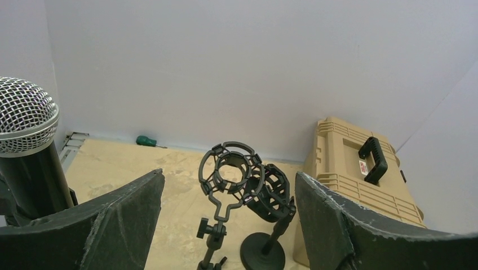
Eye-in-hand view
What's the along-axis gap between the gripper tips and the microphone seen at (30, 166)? around 1.9 cm
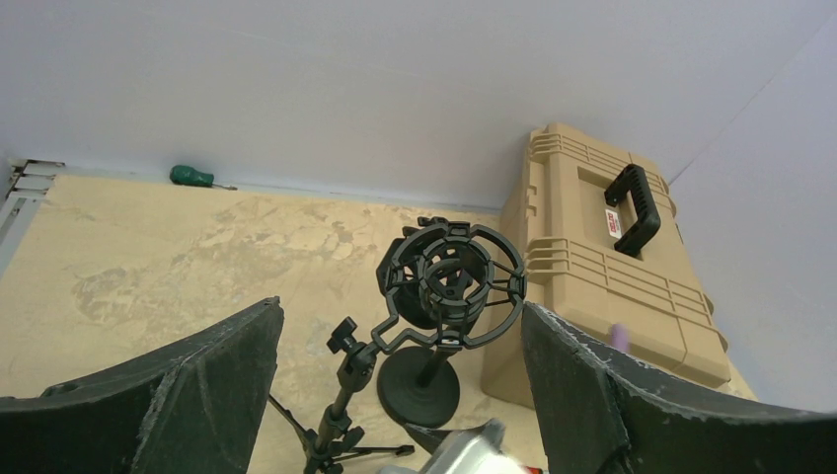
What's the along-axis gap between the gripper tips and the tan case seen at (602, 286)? around 18.9 cm
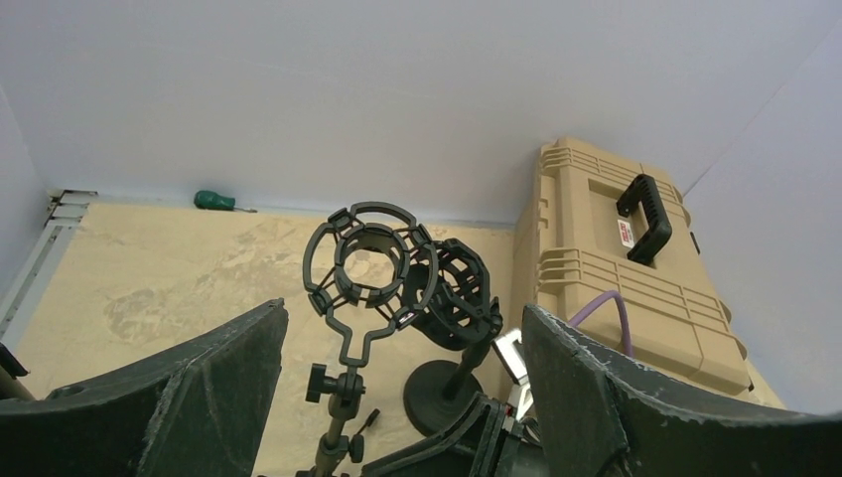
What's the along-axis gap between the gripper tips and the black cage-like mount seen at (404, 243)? around 11.5 cm
